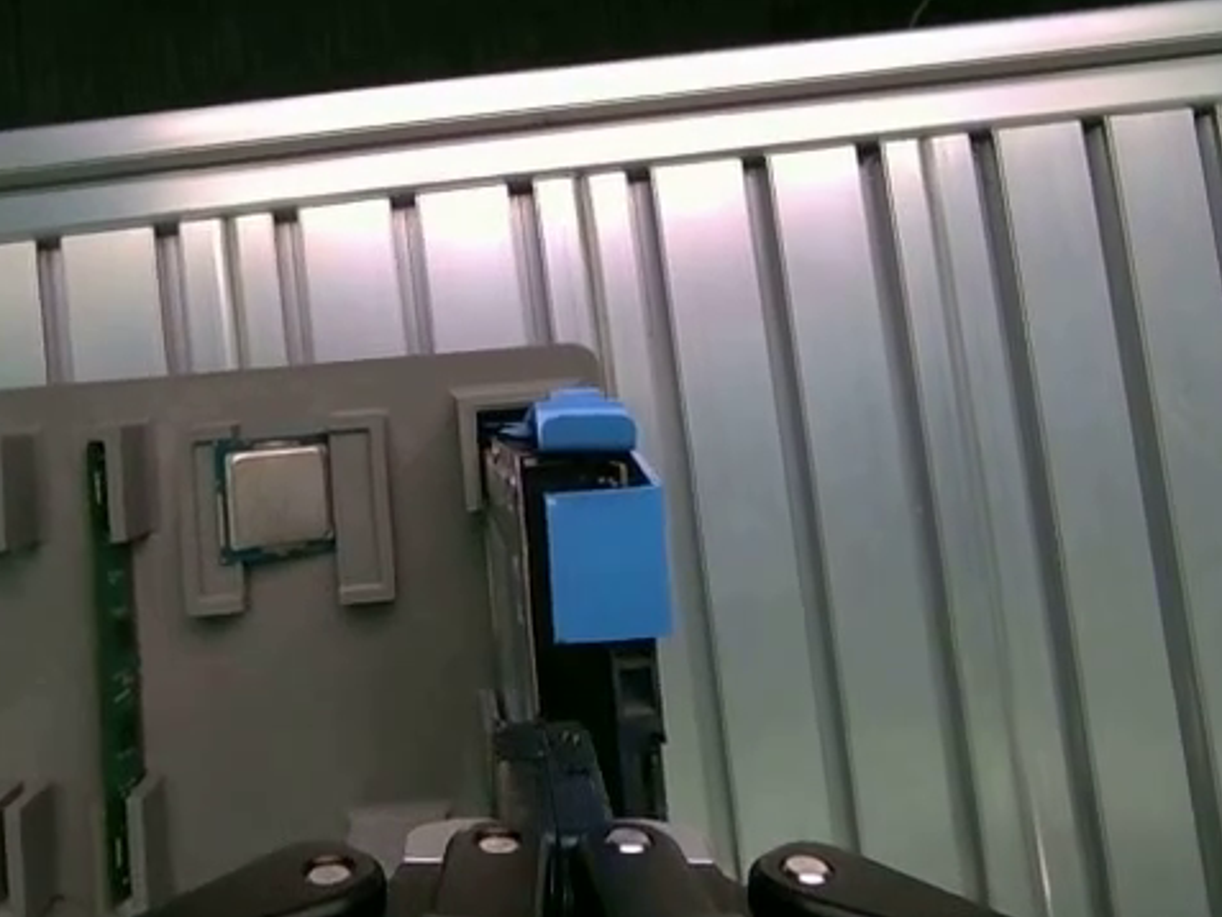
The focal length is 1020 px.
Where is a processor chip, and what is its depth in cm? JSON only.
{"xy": [275, 498], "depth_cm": 31.3}
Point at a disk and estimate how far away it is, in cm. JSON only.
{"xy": [580, 526], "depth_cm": 17.4}
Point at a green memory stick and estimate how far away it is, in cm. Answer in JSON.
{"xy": [114, 680], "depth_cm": 30.0}
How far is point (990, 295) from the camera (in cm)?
34.0
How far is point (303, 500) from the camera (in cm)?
31.5
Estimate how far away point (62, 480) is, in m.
0.320
